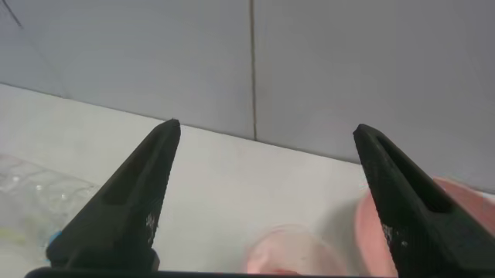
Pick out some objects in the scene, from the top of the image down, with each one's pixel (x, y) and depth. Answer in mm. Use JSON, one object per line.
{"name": "clear plastic bottle", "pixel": [36, 202], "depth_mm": 336}
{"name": "pink bowl", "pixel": [370, 239], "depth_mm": 263}

